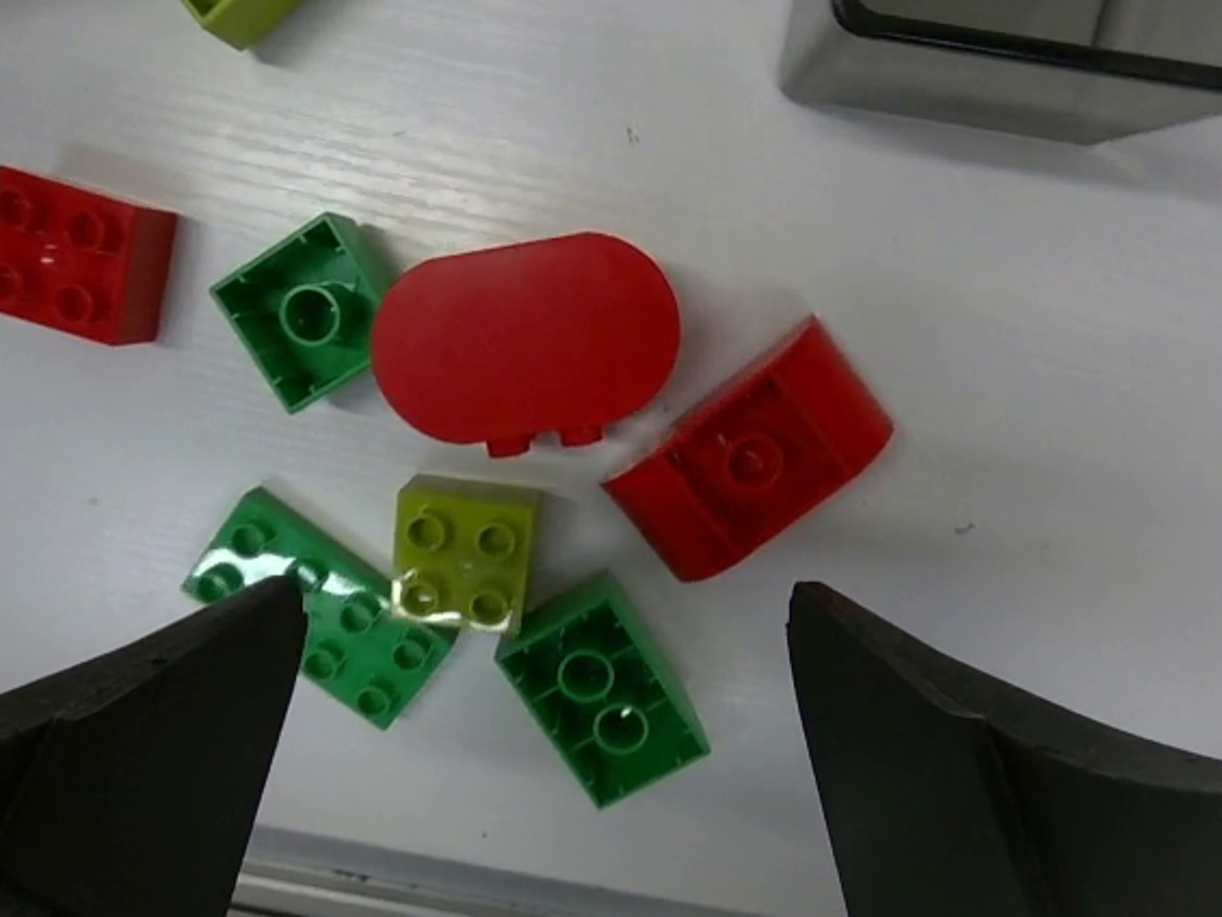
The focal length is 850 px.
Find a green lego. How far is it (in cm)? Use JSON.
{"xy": [587, 669], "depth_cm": 20.6}
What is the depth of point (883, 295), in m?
0.197
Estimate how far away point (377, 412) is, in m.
0.208
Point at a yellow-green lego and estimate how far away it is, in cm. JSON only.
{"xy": [461, 546], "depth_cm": 19.5}
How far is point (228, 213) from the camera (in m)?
0.198
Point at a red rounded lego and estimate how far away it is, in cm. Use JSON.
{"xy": [509, 344], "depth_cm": 17.1}
